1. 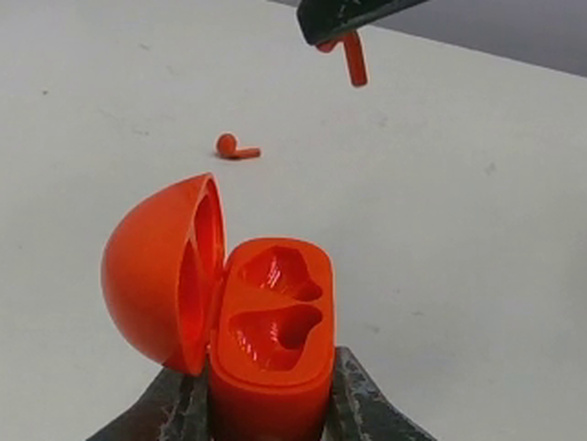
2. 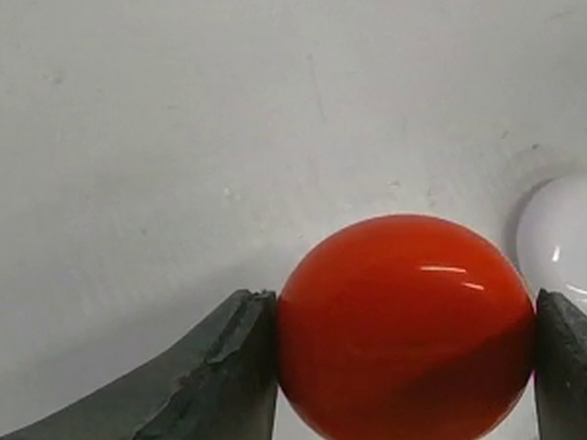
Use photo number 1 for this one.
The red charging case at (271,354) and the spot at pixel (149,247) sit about 1.1 inches from each other.
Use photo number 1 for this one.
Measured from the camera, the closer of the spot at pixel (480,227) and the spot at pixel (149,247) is the spot at pixel (149,247).
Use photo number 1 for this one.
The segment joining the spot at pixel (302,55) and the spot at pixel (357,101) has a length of 3.7 inches.
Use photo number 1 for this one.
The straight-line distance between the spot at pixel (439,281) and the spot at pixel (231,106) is 9.5 inches.
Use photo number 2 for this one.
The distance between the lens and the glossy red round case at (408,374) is 5.1 inches.
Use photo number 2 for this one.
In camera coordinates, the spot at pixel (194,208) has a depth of 9.5 inches.
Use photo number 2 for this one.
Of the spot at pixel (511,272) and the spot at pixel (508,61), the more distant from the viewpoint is the spot at pixel (508,61).
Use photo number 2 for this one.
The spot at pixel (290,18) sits 9.9 inches from the camera.
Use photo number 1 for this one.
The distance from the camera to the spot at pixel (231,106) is 23.0 inches.
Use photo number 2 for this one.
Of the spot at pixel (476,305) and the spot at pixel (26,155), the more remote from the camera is the spot at pixel (26,155).
